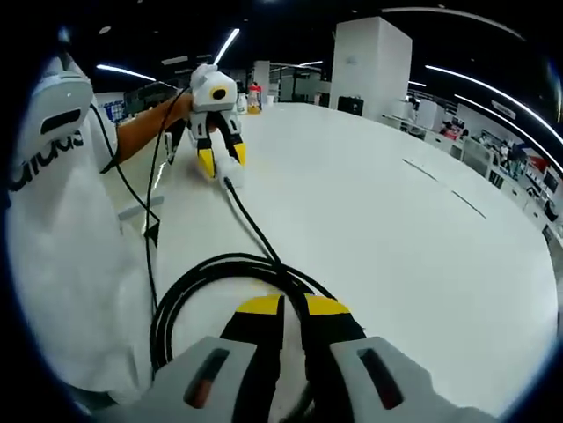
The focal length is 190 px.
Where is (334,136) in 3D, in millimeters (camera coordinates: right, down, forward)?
(143, -262, 574)

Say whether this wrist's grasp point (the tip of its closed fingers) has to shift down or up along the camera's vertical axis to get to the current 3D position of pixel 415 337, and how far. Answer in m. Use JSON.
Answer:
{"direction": "down", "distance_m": 0.049}

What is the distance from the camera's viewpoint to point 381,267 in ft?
0.553

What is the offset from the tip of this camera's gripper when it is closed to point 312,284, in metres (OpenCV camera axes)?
(0.006, 0.003, 0.019)

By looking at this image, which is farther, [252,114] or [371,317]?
[252,114]

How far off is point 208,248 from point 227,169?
0.127 meters

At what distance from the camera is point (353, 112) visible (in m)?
2.525

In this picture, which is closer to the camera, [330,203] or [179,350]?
[179,350]

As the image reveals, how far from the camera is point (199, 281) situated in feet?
0.463

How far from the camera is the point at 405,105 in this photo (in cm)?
195.0

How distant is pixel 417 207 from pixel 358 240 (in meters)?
0.154

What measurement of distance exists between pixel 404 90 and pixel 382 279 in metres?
3.861

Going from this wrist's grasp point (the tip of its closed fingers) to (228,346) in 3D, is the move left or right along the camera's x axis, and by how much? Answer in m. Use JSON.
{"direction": "left", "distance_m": 0.035}

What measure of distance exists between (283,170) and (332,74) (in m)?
3.640

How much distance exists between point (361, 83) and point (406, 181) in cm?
302.7

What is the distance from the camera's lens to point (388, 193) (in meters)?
0.289

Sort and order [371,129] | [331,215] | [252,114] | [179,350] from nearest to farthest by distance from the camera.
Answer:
1. [179,350]
2. [331,215]
3. [371,129]
4. [252,114]

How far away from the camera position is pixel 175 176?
301 millimetres

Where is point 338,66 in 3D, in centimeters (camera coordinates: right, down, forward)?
(85.9, -274.6, 256.2)

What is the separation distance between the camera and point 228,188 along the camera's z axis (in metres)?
0.249

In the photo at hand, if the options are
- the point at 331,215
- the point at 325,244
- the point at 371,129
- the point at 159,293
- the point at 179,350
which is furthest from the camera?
the point at 371,129

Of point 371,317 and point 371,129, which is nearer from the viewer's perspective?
point 371,317

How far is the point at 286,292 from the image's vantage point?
147 mm

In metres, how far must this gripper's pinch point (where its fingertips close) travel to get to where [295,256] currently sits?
0.054

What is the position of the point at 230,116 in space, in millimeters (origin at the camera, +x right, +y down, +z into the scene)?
(-113, -178, 292)

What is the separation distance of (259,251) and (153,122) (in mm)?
352

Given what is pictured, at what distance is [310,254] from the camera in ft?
0.595
